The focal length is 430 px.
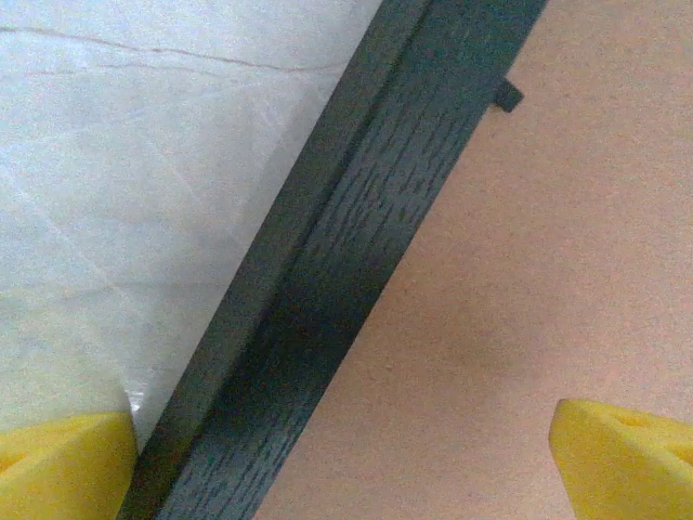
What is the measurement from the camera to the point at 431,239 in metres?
0.102

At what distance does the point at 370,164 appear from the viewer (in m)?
0.071

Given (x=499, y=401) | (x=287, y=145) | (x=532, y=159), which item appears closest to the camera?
(x=287, y=145)

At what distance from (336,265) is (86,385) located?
0.057 metres

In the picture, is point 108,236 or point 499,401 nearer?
point 108,236

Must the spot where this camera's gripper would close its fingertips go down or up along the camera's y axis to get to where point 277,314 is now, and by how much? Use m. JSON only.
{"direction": "up", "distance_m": 0.026}

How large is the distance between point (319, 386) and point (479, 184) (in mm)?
61

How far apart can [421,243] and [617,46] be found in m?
0.070

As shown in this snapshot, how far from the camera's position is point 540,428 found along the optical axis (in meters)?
0.139

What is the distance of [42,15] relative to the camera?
2.60 inches

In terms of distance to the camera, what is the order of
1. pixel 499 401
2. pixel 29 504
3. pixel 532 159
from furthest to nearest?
pixel 499 401 → pixel 532 159 → pixel 29 504

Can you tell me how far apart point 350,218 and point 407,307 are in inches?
1.62

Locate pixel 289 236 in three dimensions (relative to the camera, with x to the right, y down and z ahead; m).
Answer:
(-0.009, -0.004, 0.073)

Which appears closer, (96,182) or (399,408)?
(96,182)

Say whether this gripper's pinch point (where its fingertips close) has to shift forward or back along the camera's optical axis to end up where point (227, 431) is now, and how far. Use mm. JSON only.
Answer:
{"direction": "back", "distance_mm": 17}

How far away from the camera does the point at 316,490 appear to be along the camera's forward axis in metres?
0.113

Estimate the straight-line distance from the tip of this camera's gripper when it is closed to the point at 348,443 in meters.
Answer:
0.023

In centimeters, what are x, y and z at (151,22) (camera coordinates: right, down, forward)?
(-3.2, -4.0, 7.1)

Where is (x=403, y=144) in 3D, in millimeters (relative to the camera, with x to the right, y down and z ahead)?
(11, -20, 72)

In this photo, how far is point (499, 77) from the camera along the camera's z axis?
0.245 ft

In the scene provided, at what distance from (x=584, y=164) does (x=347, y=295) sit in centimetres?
8.0

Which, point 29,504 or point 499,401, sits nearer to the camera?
point 29,504

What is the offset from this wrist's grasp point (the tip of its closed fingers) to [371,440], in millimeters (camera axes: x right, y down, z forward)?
(8, 13, 22)

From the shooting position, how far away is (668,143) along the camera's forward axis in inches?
4.75

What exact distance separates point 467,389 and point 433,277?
0.126 ft

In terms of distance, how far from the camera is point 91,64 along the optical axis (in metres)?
0.070

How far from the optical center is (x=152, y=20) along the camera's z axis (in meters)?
0.071
